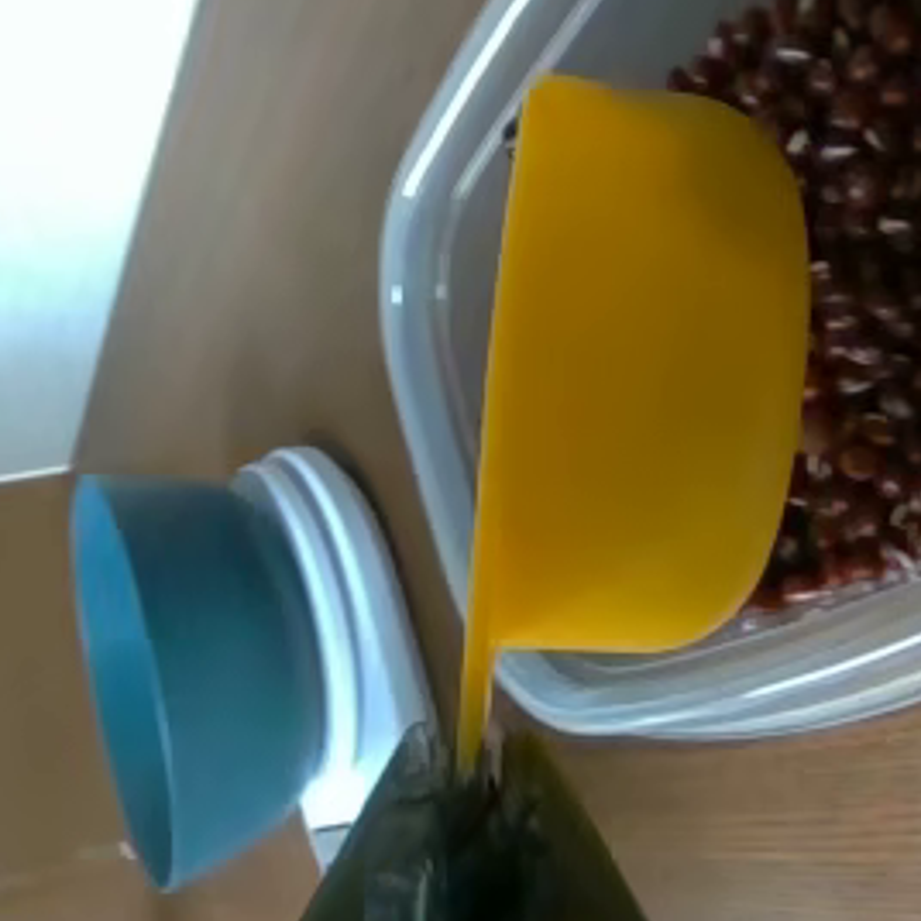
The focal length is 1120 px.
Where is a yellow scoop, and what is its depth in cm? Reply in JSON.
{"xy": [651, 280], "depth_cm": 9.9}
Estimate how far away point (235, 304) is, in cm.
60.7
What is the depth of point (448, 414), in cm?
23.3
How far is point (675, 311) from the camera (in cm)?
9.9
